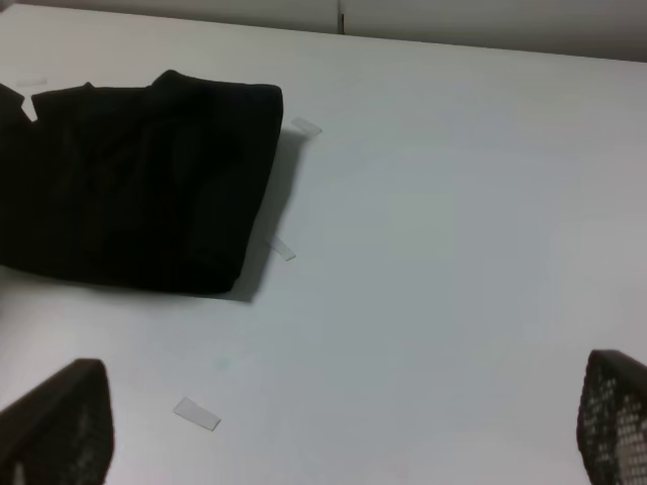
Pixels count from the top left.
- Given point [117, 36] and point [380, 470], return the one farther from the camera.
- Given point [117, 36] and point [380, 470], the farther one from the lens is point [117, 36].
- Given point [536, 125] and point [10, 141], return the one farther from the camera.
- Given point [536, 125] and point [10, 141], the farther one from the lens is point [536, 125].
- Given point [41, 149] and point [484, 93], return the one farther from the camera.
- Given point [41, 149] and point [484, 93], the farther one from the lens is point [484, 93].
